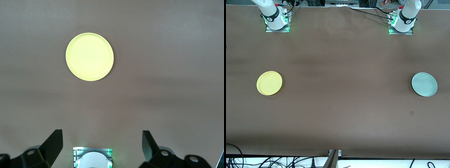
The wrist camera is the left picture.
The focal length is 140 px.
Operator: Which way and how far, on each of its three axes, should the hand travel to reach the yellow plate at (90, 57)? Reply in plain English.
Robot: 7.5 centimetres left, 12.4 centimetres up and 38.9 centimetres forward, gripper frame.
